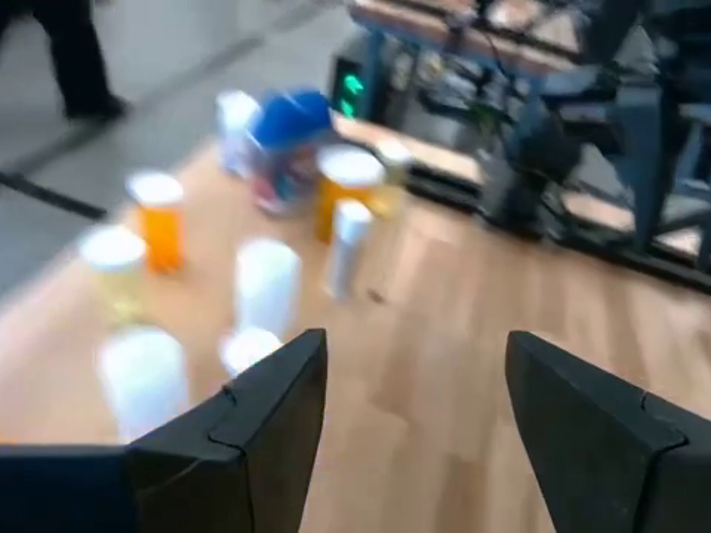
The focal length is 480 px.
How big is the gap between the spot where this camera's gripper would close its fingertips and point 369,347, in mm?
399

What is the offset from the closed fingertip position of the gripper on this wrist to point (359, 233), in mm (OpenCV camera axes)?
(-13, -42, 206)

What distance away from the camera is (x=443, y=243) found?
659 millimetres

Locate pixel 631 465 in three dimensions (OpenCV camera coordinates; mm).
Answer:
(36, 26, 60)

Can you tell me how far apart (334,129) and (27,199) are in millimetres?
1845

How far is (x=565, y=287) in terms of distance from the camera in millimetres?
632

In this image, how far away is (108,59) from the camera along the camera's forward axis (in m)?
2.712

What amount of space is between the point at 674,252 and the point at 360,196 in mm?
609

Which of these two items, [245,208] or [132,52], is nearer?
[245,208]

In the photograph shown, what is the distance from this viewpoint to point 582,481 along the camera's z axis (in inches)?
2.85

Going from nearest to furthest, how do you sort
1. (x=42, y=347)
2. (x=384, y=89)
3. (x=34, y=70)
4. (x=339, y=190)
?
(x=42, y=347) < (x=339, y=190) < (x=384, y=89) < (x=34, y=70)

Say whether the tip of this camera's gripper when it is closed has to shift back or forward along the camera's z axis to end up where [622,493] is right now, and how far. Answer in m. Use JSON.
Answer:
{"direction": "back", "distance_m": 0.046}

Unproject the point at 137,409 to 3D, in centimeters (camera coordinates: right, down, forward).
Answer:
(-9.5, 6.2, 21.2)

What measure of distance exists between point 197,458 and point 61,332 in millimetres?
274

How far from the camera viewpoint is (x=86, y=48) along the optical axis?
2172 millimetres

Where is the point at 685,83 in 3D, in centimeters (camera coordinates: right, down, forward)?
(17.5, -9.8, 24.4)

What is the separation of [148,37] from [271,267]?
333.8 centimetres

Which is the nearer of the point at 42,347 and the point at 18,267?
the point at 42,347

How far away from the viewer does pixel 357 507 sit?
0.378 meters

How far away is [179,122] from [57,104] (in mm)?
547

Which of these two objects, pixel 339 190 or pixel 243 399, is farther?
pixel 339 190

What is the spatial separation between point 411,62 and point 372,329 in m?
2.464

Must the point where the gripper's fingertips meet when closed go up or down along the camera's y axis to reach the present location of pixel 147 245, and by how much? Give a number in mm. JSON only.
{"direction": "up", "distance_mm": 34}

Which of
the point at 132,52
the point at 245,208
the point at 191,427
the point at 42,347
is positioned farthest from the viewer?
the point at 132,52

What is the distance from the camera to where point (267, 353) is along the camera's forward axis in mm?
224

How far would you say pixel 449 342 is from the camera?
1.726 ft

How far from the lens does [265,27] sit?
3603mm
